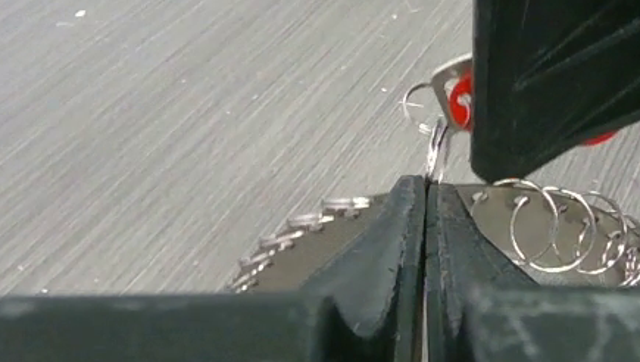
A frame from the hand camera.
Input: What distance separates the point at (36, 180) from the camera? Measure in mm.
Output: 443 mm.
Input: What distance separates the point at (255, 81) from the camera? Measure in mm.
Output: 466 mm.
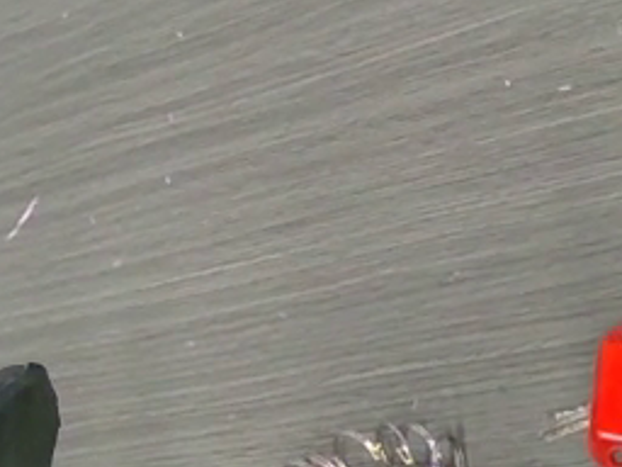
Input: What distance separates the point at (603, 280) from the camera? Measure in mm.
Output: 345 mm.
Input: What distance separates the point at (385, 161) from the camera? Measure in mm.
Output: 394 mm.
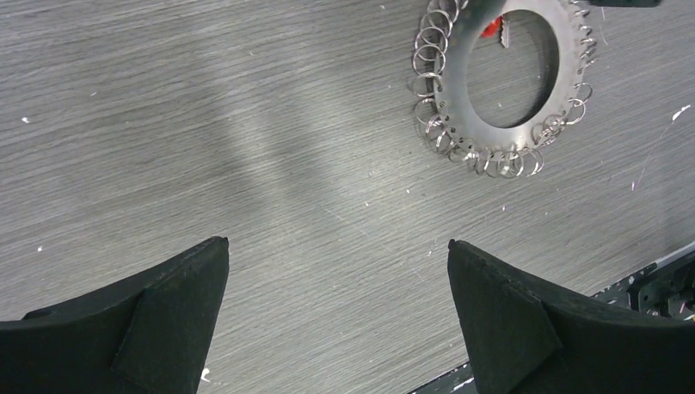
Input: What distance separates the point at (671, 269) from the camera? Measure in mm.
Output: 403 mm.
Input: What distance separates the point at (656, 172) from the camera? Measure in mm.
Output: 377 mm.
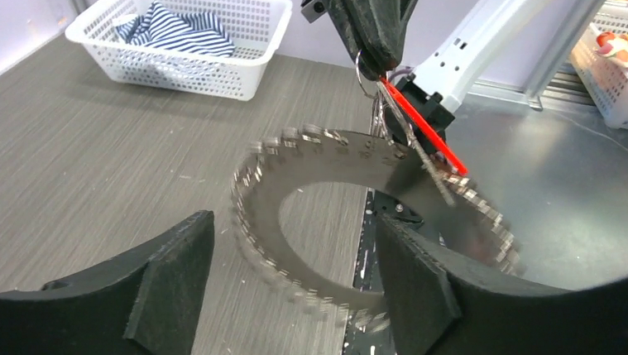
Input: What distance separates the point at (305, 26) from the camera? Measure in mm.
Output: 738 mm.
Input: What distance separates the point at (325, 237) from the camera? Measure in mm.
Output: 477 mm.
